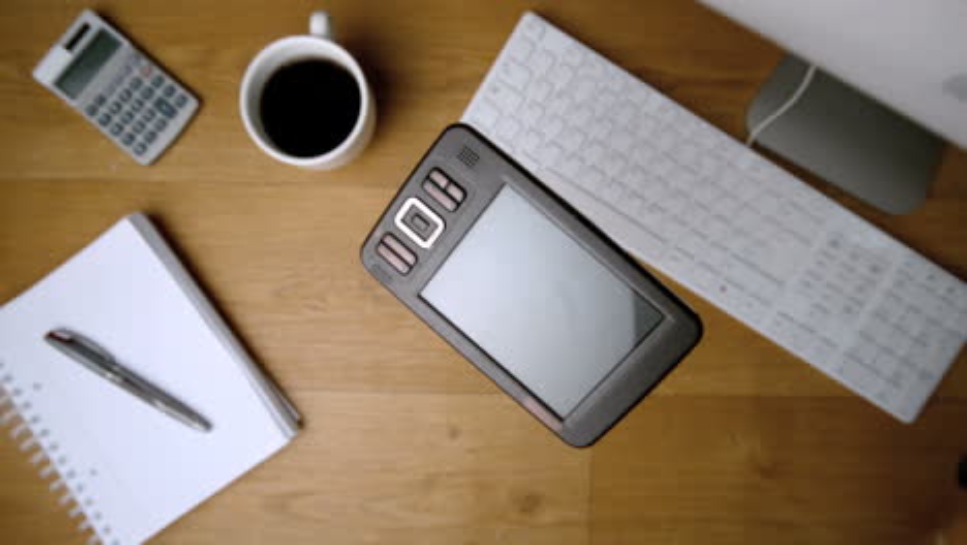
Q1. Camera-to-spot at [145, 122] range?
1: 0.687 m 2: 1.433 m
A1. 1

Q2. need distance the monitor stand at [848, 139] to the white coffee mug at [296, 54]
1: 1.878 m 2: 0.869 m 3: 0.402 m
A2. 3

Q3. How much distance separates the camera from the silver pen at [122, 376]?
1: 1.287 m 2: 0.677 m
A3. 2

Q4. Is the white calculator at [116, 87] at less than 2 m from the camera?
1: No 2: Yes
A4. 2

